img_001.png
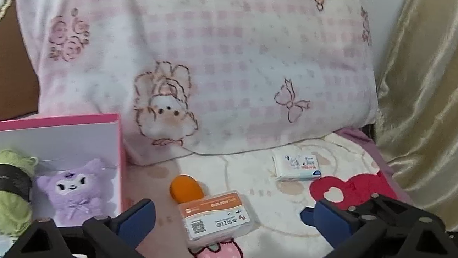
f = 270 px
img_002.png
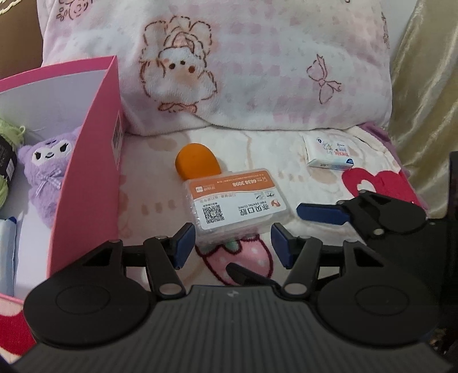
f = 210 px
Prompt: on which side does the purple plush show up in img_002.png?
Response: left

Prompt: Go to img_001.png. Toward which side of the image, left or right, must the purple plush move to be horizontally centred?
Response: right

